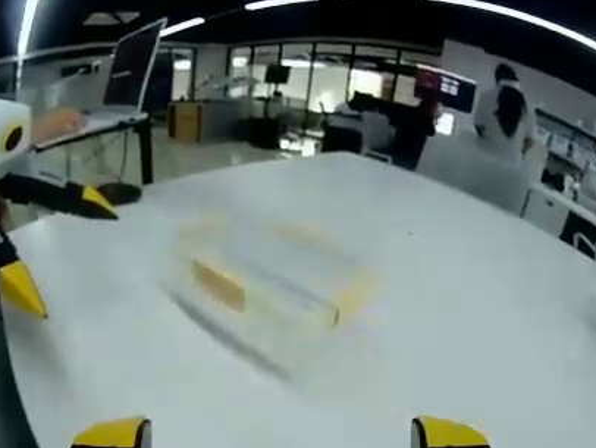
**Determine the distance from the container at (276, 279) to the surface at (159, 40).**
60.5 cm

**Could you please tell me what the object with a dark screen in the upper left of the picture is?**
It is an open laptop.

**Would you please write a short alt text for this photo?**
A motion-blurred clear and yellow object over a white table in an office-like room, with yellow-tipped grippers at the edges.

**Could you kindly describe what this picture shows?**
The picture shows a wide view of a white tabletop with a blurred, see-through object with yellow parts on it, yellow gripper tips at the edges, and people and furniture in the room behind.

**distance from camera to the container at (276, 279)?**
36.0 cm

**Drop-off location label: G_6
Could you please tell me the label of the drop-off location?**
G_6

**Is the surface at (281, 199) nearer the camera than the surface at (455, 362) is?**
no

